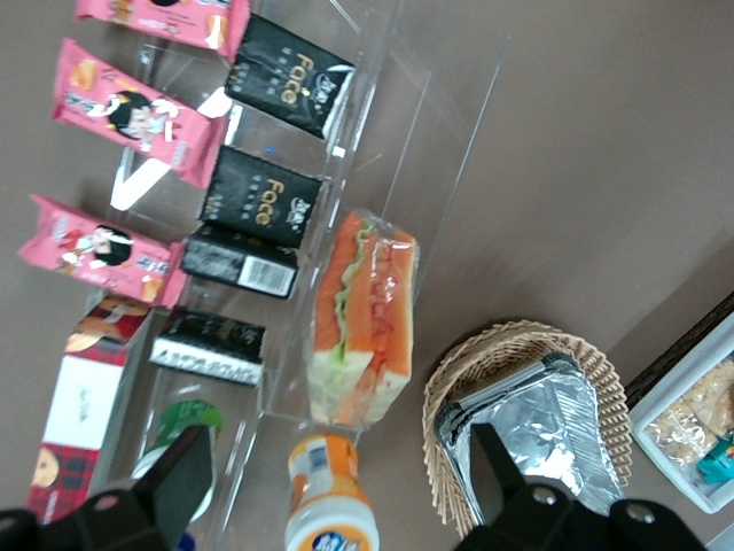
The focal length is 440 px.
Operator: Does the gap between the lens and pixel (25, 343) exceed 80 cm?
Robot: no
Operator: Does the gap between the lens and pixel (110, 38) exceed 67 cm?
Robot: no
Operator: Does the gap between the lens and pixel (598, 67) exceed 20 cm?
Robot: yes
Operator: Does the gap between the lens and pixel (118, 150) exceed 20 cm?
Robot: yes
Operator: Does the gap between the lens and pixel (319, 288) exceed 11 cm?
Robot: yes
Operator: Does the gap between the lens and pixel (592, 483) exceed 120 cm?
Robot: no
